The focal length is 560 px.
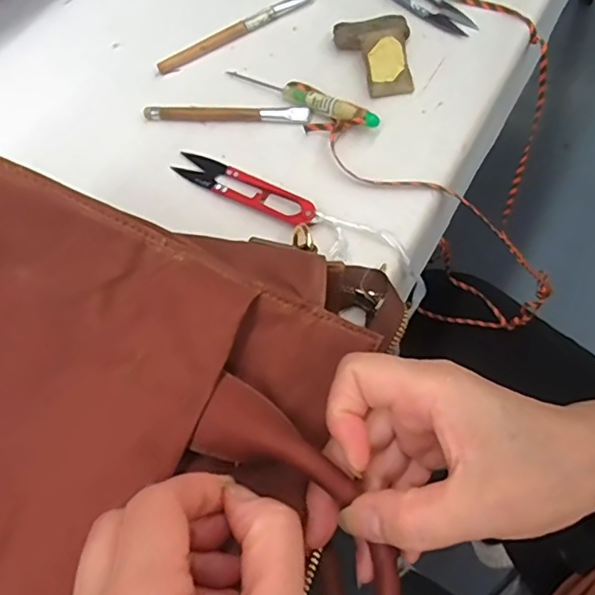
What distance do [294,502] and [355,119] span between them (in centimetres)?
22.4

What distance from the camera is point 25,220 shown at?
243mm

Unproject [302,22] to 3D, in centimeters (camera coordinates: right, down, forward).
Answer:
(0.4, -20.4, 39.4)

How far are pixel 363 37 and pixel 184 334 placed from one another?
242 mm

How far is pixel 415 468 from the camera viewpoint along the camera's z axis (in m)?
0.270

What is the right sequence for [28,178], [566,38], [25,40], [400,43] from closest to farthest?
[28,178] < [400,43] < [25,40] < [566,38]

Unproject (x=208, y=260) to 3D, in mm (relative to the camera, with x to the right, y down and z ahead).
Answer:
(-41, -18, 267)

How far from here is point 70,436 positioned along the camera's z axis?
25.0cm

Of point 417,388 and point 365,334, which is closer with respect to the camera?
point 417,388

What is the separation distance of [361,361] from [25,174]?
163mm

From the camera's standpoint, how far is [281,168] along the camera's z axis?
352 mm

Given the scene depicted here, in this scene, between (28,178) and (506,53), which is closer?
(28,178)

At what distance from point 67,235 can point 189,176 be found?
122 millimetres

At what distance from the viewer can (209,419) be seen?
9.78 inches

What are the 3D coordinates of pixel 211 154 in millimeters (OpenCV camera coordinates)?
(-56, -94, 361)

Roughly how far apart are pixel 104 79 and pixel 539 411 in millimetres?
355

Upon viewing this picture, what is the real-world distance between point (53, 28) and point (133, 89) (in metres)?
0.094

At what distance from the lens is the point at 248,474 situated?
0.256 metres

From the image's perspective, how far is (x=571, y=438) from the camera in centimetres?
22.8

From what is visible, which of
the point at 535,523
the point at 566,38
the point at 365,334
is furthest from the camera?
the point at 566,38

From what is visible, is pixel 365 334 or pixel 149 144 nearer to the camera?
pixel 365 334

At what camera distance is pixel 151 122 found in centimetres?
37.3

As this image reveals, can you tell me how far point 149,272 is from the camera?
0.260 m
